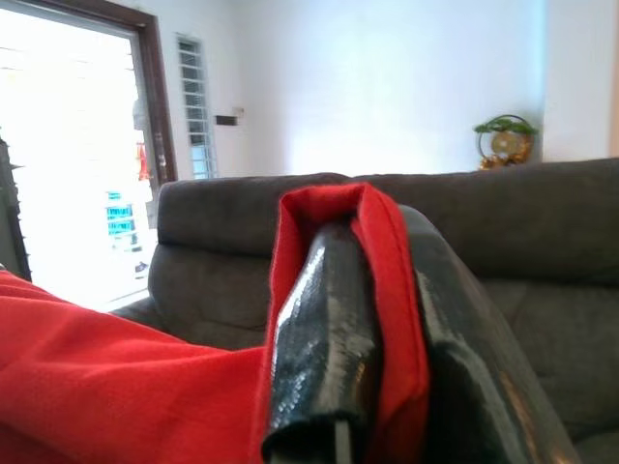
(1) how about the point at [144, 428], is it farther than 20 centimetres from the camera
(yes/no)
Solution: no
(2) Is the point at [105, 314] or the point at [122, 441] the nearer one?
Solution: the point at [122, 441]
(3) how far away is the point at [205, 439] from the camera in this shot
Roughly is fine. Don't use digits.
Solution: eight centimetres
